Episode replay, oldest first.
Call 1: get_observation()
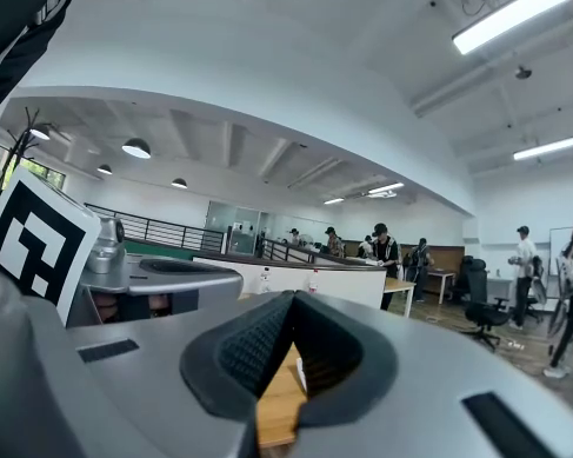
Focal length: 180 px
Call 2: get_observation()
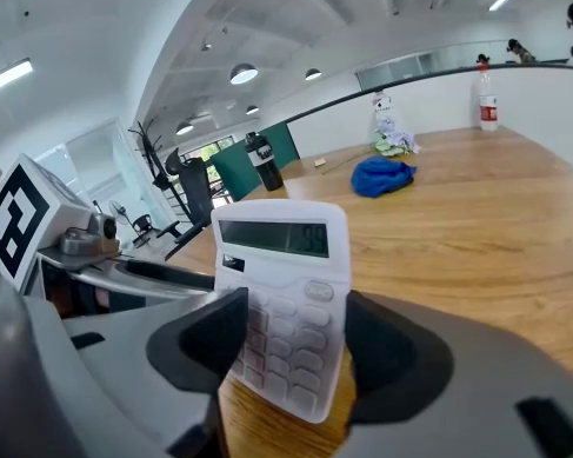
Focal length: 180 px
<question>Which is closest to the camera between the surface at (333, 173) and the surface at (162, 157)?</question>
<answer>the surface at (333, 173)</answer>
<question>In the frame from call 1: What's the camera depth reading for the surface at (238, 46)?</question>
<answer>1.19 m</answer>
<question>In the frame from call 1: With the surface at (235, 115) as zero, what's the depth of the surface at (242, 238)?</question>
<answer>4.38 m</answer>
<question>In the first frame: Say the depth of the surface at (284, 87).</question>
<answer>1.35 m</answer>
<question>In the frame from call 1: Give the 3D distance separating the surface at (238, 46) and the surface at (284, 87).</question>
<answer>0.68 m</answer>
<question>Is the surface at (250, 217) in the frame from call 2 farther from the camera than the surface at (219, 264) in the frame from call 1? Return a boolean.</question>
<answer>false</answer>
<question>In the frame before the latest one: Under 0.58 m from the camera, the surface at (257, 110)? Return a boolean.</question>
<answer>false</answer>
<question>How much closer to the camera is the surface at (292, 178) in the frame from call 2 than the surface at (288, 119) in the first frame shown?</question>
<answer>0.73 m</answer>
